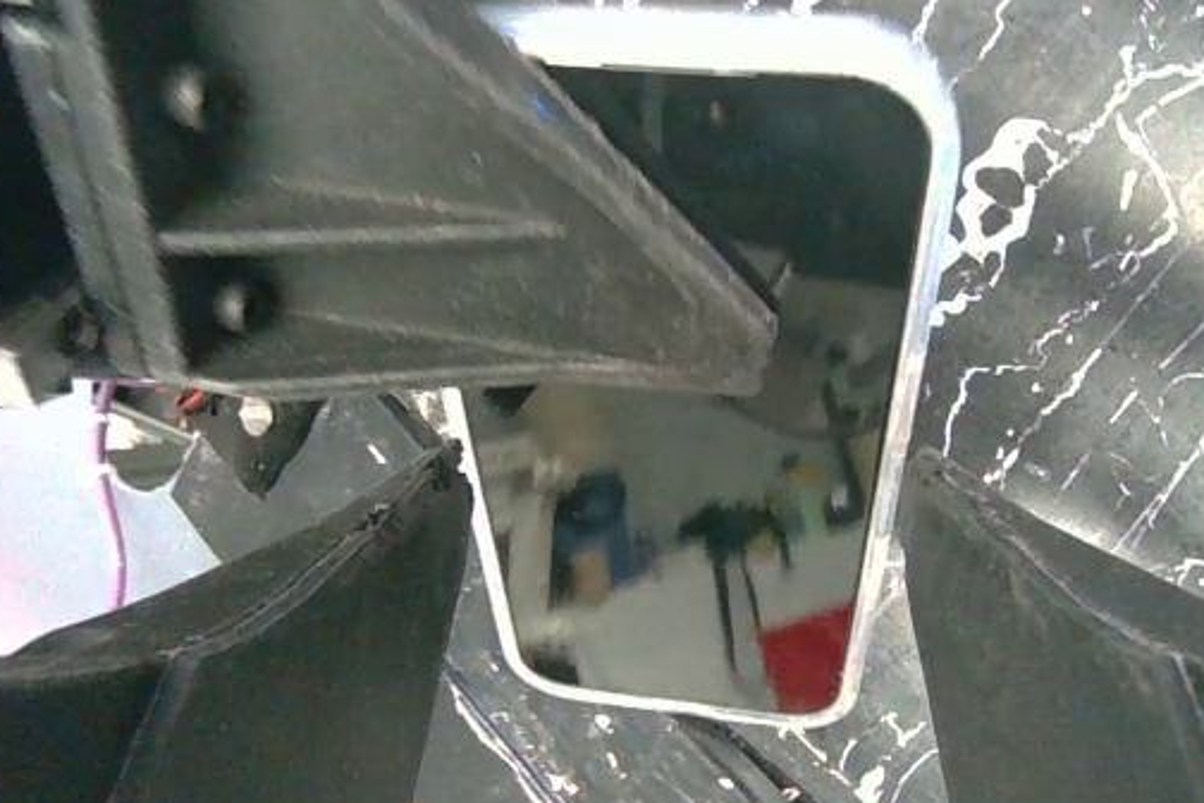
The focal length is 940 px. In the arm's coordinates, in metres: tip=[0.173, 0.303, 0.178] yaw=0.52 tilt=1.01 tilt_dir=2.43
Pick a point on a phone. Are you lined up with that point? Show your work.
Phone: pixel (682, 548)
Where the gripper would land if it went straight down: (706, 470)
Error right in the image ≈ -0.012 m
Error up in the image ≈ -0.015 m
Image right, in the arm's axes = (cos(yaw), sin(yaw)) = (cos(0.52), sin(0.52)) = (0.868, 0.497)
Image up, in the arm's axes = (-sin(yaw), cos(yaw)) = (-0.497, 0.868)
Move = error right × image right + error up × image up = -0.012 × (0.868, 0.497) + (-0.015) × (-0.497, 0.868) = (-0.003, -0.019) m
New position = tip + move = (0.173, 0.303) + (-0.003, -0.019) = (0.170, 0.284) m
Length of the move = √((-0.003)² + (-0.019)²) = 0.019 m
Lined up (within 0.02 m)? 0.019 < 0.02, so yes
